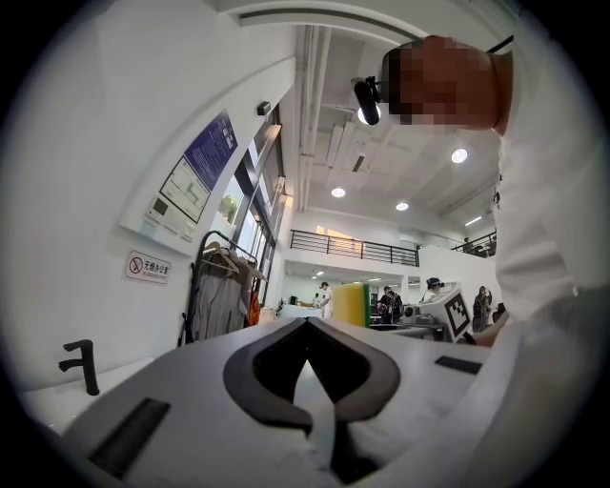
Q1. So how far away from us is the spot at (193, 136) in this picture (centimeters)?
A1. 50.3 cm

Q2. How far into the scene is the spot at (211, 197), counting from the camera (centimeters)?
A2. 77.9 cm

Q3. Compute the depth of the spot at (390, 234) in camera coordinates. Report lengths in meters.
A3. 5.309 m

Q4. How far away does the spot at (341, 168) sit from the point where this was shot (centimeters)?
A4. 418.4 cm

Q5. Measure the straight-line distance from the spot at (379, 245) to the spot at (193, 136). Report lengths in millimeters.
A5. 5714 mm

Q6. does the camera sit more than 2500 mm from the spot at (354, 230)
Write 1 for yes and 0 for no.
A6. 1

